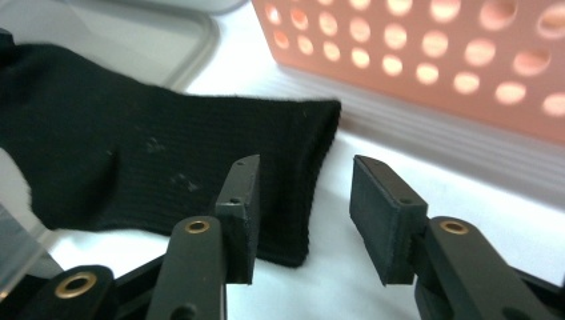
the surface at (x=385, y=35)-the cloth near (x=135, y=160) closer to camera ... The surface at (x=385, y=35)
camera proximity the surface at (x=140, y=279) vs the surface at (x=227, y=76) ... The surface at (x=140, y=279)
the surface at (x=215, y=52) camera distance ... 19.8cm
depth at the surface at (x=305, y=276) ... 11.6cm
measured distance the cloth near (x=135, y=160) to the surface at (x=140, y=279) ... 10.1cm
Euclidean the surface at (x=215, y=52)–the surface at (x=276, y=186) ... 12.7cm
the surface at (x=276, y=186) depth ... 11.3cm
